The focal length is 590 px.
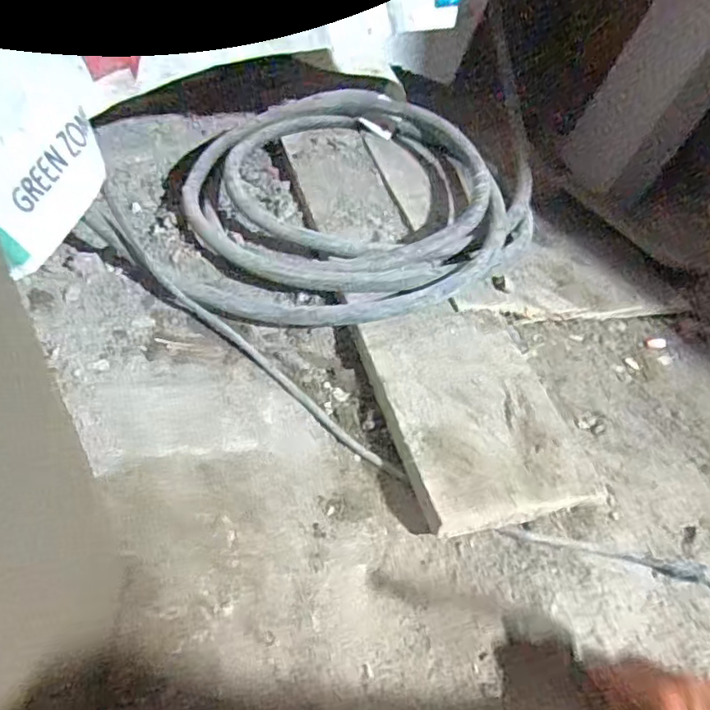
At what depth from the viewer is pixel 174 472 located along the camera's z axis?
0.590 m

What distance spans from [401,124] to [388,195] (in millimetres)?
240

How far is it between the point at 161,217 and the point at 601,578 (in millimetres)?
783

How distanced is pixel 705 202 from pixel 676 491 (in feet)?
1.994

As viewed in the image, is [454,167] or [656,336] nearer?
[656,336]

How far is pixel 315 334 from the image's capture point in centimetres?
76.2

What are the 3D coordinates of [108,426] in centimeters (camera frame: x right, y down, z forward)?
(-25.6, 7.5, 61.4)

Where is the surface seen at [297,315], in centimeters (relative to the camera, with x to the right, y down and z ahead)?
(-6.9, -4.8, 71.1)

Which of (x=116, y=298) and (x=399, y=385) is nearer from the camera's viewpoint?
(x=399, y=385)

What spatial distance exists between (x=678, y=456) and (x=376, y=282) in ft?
1.335

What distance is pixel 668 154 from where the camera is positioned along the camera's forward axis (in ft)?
3.441

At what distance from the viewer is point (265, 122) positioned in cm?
110.2

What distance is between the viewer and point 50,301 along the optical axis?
0.760 meters

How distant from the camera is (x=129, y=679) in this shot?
46.1 cm

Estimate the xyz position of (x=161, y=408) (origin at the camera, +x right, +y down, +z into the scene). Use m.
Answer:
(-0.213, 0.058, 0.648)

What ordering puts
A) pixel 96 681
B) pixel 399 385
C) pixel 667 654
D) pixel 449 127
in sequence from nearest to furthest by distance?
1. pixel 96 681
2. pixel 667 654
3. pixel 399 385
4. pixel 449 127

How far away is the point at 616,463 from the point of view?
659 millimetres

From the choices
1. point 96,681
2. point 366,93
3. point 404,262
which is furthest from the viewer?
point 366,93

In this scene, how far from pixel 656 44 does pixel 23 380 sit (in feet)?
3.681

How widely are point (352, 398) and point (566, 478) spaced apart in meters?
0.243

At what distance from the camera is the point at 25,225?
2.195 feet

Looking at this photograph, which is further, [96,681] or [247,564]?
[247,564]

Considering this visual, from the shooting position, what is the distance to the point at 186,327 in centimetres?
75.0
